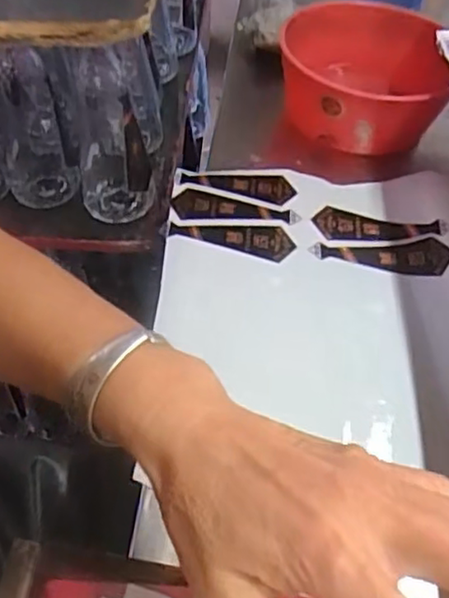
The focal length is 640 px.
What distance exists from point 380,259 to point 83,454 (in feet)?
0.940

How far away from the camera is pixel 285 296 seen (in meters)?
0.496

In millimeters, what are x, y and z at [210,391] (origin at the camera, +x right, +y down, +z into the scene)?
(-7, 37, 281)

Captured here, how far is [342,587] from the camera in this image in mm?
225

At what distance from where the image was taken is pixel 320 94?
1.799 ft

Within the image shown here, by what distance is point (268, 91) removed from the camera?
0.710 metres

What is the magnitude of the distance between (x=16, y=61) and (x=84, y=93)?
0.060 meters

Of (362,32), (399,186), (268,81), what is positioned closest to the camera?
(399,186)

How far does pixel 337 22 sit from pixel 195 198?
0.257m

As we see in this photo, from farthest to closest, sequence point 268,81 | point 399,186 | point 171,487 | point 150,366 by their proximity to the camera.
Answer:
point 268,81, point 399,186, point 150,366, point 171,487

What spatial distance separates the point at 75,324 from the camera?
30.4 cm

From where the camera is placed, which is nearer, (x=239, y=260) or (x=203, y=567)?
(x=203, y=567)

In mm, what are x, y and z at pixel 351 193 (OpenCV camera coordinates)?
(111, -96, 568)

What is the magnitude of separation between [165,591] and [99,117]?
0.371 meters

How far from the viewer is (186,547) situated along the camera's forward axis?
9.71 inches

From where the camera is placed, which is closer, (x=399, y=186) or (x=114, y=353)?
(x=114, y=353)

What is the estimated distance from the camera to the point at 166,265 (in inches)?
19.98

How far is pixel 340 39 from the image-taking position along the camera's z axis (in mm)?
650

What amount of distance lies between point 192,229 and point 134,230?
0.296 feet

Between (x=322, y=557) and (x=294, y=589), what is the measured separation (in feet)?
0.052

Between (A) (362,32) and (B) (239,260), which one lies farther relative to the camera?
(A) (362,32)

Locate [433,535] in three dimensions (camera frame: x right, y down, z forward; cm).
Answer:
(6.8, 7.5, 23.3)

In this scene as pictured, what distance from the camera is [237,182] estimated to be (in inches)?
22.07
